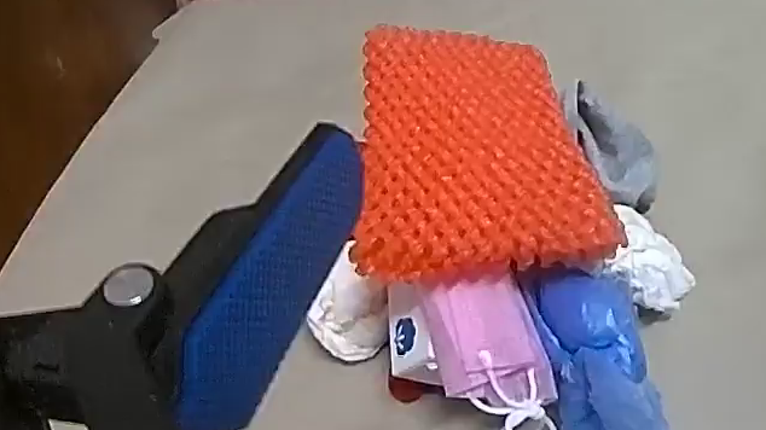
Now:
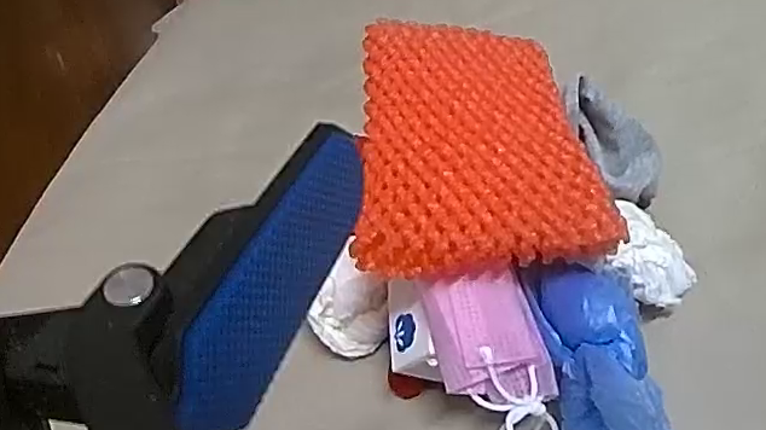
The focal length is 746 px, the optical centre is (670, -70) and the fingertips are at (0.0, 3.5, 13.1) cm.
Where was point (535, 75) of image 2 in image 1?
[534, 80]
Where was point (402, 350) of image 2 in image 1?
[402, 354]
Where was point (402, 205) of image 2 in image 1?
[401, 210]
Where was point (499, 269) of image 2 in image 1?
[498, 274]
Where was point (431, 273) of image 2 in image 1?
[431, 277]
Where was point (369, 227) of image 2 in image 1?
[368, 232]
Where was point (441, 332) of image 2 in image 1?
[441, 336]
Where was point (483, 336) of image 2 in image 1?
[482, 340]
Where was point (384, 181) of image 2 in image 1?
[384, 186]
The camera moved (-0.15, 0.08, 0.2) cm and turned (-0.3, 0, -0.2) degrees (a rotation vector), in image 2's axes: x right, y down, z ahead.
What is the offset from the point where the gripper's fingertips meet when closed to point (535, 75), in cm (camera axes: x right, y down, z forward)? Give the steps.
In image 1: (534, 80)
Lens distortion: small
Corrected for the turn = (534, 80) rotated by (0.3, 0, 0.2) degrees = (534, 75)
Parallax in x = 534 - 535 = -1 px, too small to triangulate
Depth by eye ≈ 35.0 cm
Right of the camera ≈ -6.5 cm
Down from the camera ≈ 7.0 cm
From the fingertips = (right, down, depth) - fingertips = (-6.5, 7.0, 35.0) - (0.0, 3.5, 13.1) = (-6.5, 3.5, 21.9) cm
Would the fingertips close on that exact spot? no
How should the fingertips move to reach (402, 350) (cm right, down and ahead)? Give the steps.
In image 1: (402, 354)
Lens distortion: too large to triangulate
Depth by eye ≈ 25.9 cm
Right of the camera ≈ -11.1 cm
Down from the camera ≈ 17.5 cm
From the fingertips = (right, down, depth) - fingertips = (-11.1, 17.5, 25.9) - (0.0, 3.5, 13.1) = (-11.1, 14.0, 12.8) cm
Would the fingertips close on that exact spot? no
